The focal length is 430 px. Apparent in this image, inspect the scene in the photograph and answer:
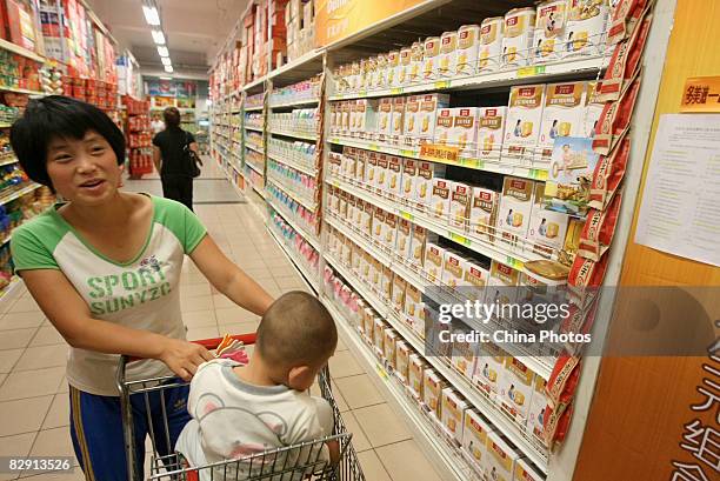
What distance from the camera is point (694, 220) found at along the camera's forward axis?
110 centimetres

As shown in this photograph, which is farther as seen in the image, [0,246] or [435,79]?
[0,246]

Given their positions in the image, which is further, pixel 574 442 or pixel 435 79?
pixel 435 79

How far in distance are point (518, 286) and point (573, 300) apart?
1.36 feet

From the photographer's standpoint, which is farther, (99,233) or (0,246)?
(0,246)

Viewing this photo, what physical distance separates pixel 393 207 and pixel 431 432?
138 cm

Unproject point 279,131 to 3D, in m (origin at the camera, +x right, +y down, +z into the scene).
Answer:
(-1.14, -1.55, 6.06)

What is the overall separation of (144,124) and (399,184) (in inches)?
573

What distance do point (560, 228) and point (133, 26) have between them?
1848cm

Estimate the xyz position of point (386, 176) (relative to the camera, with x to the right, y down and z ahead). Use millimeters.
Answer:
(180, -432, 2898)

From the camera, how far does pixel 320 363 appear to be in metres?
1.05

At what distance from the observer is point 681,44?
1104 mm

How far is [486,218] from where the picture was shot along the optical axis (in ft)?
6.51

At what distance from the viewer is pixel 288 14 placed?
17.9 ft

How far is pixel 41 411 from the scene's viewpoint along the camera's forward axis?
8.97 ft

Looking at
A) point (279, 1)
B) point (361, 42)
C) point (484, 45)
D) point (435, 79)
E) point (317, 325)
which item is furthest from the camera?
point (279, 1)

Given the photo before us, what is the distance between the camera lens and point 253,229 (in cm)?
756

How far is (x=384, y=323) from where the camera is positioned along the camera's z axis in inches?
121

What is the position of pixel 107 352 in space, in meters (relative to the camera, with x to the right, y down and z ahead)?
(-0.74, 0.33, 1.25)

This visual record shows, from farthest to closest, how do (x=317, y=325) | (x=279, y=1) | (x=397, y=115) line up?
(x=279, y=1)
(x=397, y=115)
(x=317, y=325)

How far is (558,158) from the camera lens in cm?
147

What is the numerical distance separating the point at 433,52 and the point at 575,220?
127 cm

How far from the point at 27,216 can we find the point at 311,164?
3449 millimetres
